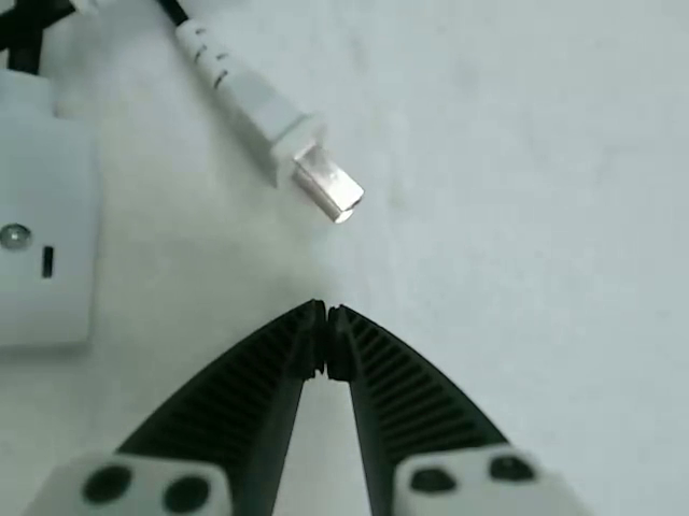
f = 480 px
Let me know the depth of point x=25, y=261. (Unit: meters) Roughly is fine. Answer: 0.10 m
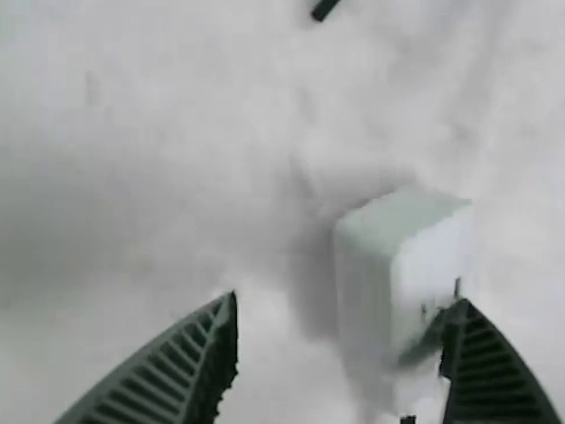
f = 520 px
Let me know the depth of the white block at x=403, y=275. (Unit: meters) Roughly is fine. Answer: 0.11 m
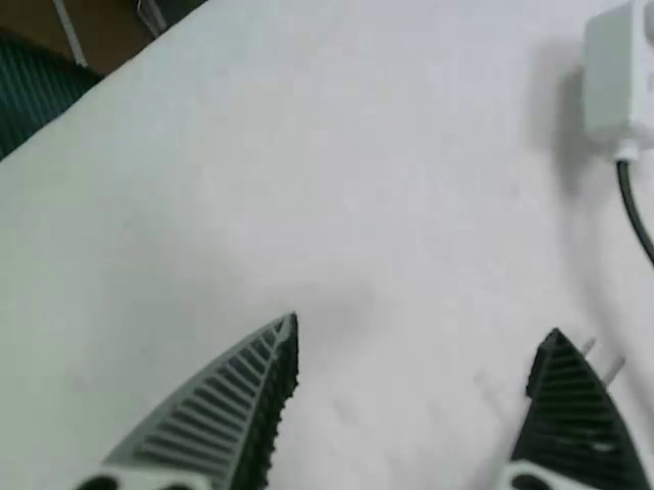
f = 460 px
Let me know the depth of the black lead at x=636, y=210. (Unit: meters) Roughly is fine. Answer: 0.17 m
